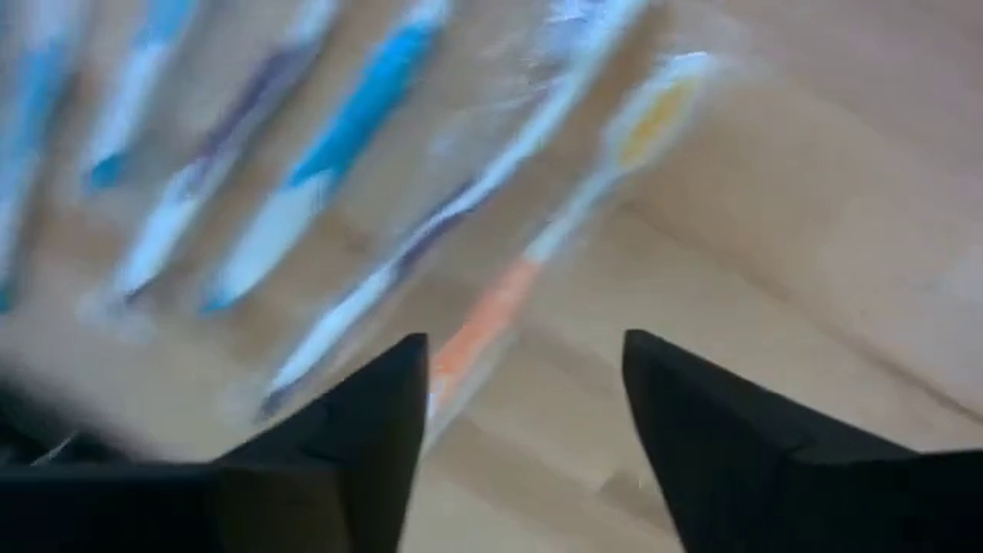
Q1. How much reach is still needed along the approach axis to get level with the orange-handled brush at column 507, row 307? Use millimetres. No need to be exact. Return JSON.
A1. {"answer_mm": 52}

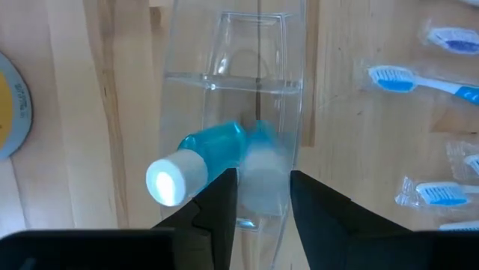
Q2. How much reach is still needed along the approach axis to get level with the toothbrushing station at column 233, row 112? Use millimetres. No need to be exact. Return JSON.
A2. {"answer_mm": 95}

